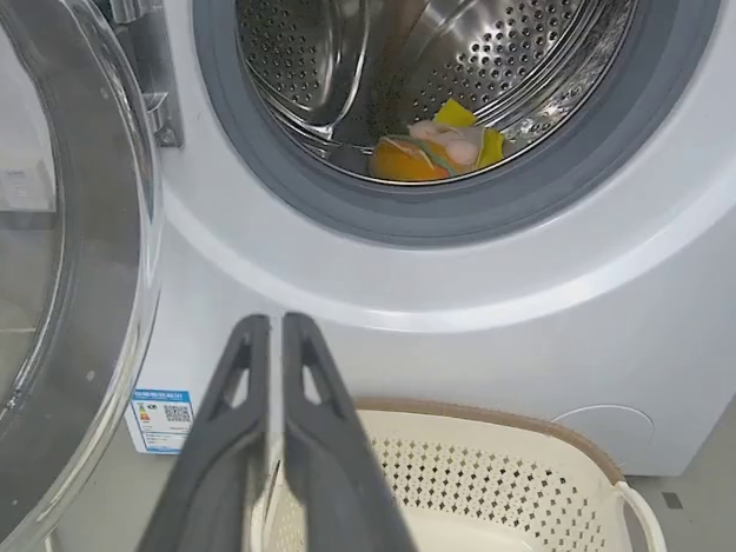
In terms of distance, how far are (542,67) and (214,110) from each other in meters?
0.479

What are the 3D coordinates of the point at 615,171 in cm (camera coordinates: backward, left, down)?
(-46.4, -18.4, -7.8)

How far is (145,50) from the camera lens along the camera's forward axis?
15.15 inches

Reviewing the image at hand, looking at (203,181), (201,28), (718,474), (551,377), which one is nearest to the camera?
(201,28)

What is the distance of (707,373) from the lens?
56.0 cm

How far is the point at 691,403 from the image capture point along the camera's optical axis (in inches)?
22.94

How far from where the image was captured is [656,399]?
22.85 inches

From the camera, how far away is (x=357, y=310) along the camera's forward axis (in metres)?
0.528

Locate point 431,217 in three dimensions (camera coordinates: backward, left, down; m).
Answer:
(-0.485, -0.050, -0.047)

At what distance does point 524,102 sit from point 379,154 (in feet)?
0.623

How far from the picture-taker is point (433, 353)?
1.784ft

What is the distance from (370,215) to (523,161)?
0.441ft

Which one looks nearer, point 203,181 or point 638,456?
point 203,181

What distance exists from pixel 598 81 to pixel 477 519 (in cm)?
43.5

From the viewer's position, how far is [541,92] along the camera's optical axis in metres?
0.725

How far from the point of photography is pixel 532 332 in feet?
1.733

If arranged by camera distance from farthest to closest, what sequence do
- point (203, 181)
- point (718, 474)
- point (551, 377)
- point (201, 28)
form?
point (718, 474) > point (551, 377) > point (203, 181) > point (201, 28)

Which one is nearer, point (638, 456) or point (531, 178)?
point (531, 178)

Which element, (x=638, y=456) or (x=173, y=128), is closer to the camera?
(x=173, y=128)

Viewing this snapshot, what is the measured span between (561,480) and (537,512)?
53mm

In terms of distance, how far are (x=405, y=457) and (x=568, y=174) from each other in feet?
1.035

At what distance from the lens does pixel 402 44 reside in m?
0.765

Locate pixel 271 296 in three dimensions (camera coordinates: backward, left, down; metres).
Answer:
(-0.503, 0.086, 0.019)
